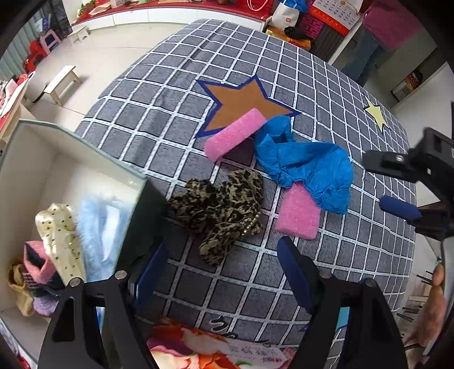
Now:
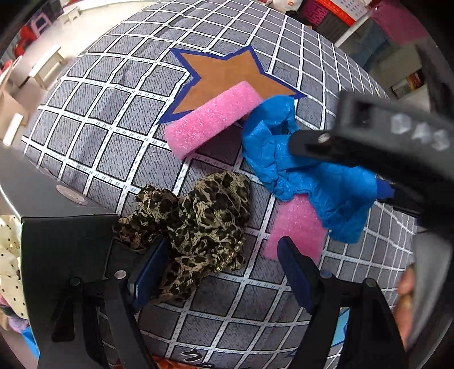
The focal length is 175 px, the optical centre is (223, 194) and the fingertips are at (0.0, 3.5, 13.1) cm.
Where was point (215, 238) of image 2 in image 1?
[241, 211]
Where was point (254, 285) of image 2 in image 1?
[269, 254]
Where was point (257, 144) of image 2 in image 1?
[265, 150]
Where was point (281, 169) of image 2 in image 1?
[282, 166]
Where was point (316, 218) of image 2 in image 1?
[311, 199]
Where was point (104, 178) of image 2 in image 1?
[155, 175]
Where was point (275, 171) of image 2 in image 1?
[278, 167]
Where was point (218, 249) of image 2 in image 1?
[243, 219]
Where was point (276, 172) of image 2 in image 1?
[279, 168]
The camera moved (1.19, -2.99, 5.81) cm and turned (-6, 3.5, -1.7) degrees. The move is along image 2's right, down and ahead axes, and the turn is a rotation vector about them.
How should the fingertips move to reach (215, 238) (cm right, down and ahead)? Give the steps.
Same point in image 1: (241, 211)
Lens distortion: small
Corrected for the turn = (241, 211) rotated by (6, -3.5, 1.7) degrees = (230, 193)
Shift in y = 193 - 238 = -45 px
Pixels from centre = 193 - 194 = -1 px
Depth = (focal length * move down - pixels from centre * move ahead) / shift = (175 * (-2.99) - (-1) * 5.81) / (-45) = (-523.25 - (-5.81)) / (-45) = -517.44 / (-45) = 11.5 cm
Right of the camera = (x - centre x) * depth / focal length = (215 - 223) * 11.5 / 175 = -0.5 cm
Down from the camera = (y - centre y) * depth / focal length = (238 - 194) * 11.5 / 175 = 2.9 cm
Offset = (right, down, depth) - fingertips = (-0.5, 2.9, 11.5) - (0.0, 3.5, 13.1) = (-0.5, -0.6, -1.6) cm
Between the fingers? yes
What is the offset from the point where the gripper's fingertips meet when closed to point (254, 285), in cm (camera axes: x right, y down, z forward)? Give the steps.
Same point in image 1: (269, 254)
Lens distortion: too large to triangulate
Estimated depth ≈ 13.6 cm
Right of the camera ≈ 2.7 cm
Down from the camera ≈ 8.0 cm
Offset = (right, down, depth) - fingertips = (2.7, 8.0, 13.6) - (0.0, 3.5, 13.1) = (2.7, 4.5, 0.5) cm
Between the fingers? no
